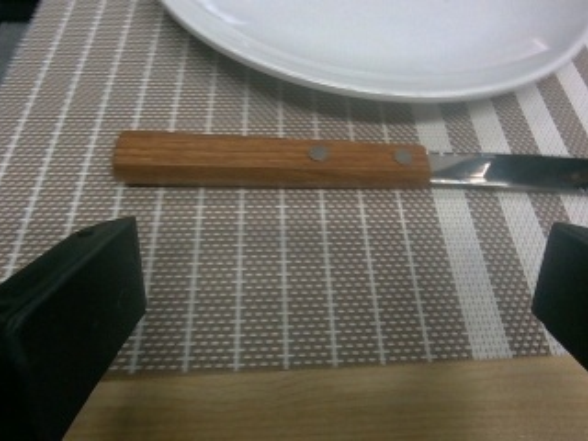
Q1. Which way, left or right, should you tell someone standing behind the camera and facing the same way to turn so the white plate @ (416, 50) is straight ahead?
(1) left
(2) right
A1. 2

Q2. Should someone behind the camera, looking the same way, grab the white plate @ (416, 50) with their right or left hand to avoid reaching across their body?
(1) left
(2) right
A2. 2

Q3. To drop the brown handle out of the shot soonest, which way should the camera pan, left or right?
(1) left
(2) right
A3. 2

